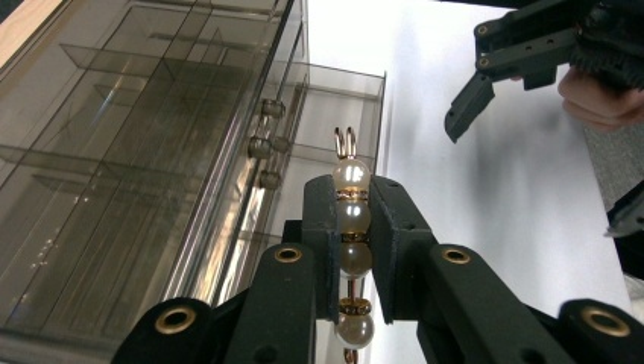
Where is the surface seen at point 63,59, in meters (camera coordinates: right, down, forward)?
(-0.156, -0.074, 0.197)

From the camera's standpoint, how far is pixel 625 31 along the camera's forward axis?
15.9 centimetres

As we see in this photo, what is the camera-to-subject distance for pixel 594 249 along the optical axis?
23.4cm

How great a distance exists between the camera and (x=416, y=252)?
0.074m

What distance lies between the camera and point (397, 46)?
324 millimetres

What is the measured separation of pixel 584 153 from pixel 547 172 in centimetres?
4.0

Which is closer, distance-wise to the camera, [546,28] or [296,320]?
[296,320]

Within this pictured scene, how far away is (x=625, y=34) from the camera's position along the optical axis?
159 mm

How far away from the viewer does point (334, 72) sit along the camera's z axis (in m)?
0.269

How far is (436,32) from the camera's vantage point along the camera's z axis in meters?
0.334

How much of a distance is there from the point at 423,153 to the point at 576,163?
12.6cm

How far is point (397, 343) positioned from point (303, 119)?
18.2cm

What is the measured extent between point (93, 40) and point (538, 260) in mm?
338

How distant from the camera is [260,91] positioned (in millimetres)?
162

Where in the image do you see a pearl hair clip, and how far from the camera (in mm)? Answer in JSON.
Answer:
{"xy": [353, 199], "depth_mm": 92}

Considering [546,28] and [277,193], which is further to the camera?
[277,193]

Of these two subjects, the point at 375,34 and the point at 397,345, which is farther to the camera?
the point at 375,34

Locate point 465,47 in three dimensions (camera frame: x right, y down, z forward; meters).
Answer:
(0.142, -0.134, 0.325)
